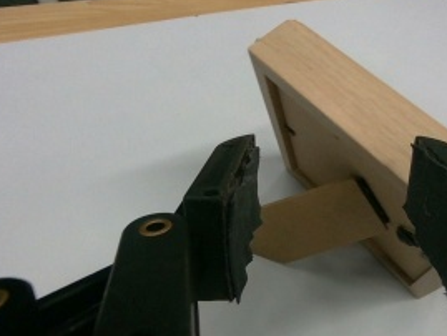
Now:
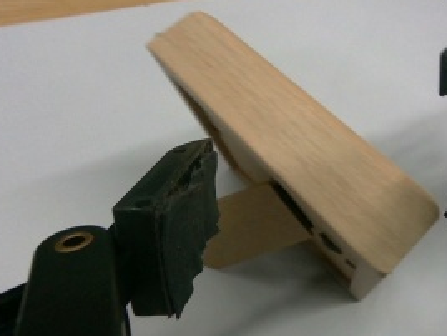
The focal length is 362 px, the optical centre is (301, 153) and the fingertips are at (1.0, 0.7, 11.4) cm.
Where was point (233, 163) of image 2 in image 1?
[292, 165]
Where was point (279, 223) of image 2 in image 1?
[358, 218]
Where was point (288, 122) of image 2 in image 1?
[389, 119]
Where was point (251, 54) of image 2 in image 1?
[347, 58]
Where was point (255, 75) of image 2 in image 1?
[353, 78]
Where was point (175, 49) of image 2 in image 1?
[275, 52]
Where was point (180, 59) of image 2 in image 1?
[281, 61]
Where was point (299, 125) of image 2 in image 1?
[400, 122]
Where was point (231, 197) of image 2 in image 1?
[313, 191]
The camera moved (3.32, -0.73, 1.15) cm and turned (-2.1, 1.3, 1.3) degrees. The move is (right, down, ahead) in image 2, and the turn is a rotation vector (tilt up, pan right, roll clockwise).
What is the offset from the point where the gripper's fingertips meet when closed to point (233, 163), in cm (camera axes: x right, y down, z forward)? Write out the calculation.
Same point in image 1: (292, 165)
Lens distortion: small
With the camera's turn undone = (292, 165) rotated by (2.1, -1.3, -1.3) degrees = (284, 152)
Parallax in x = 284 - 233 = 51 px
Pixels from centre = 284 - 301 = -17 px
Depth = (focal length * move right - pixels from centre * move ahead) / parallax = (362 * 3.32 - (-17) * 1.15) / 51 = (1201.84 - (-19.55)) / 51 = 1221.39 / 51 = 23.9 cm
Right of the camera = (x - centre x) * depth / focal length = (233 - 301) * 23.9 / 362 = -4.5 cm
Down from the camera = (y - centre y) * depth / focal length = (163 - 153) * 23.9 / 362 = 0.7 cm
From the fingertips = (right, down, depth) - fingertips = (-4.5, 0.7, 23.9) - (1.0, 0.7, 11.4) = (-5.5, 0.0, 12.5) cm
Between the fingers? no
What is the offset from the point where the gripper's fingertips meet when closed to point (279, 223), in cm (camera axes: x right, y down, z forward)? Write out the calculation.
Same point in image 1: (358, 218)
Lens distortion: small
With the camera's turn undone = (358, 218) rotated by (2.1, -1.3, -1.3) degrees = (351, 203)
Parallax in x = 351 - 279 = 72 px
Pixels from centre = 351 - 301 = 50 px
Depth = (focal length * move right - pixels from centre * move ahead) / parallax = (362 * 3.32 - 50 * 1.15) / 72 = (1201.84 - 57.5) / 72 = 1144.34 / 72 = 15.9 cm
Right of the camera = (x - centre x) * depth / focal length = (279 - 301) * 15.9 / 362 = -1.0 cm
Down from the camera = (y - centre y) * depth / focal length = (223 - 153) * 15.9 / 362 = 3.1 cm
From the fingertips = (right, down, depth) - fingertips = (-1.0, 3.1, 15.9) - (1.0, 0.7, 11.4) = (-2.0, 2.4, 4.5) cm
Between the fingers? no
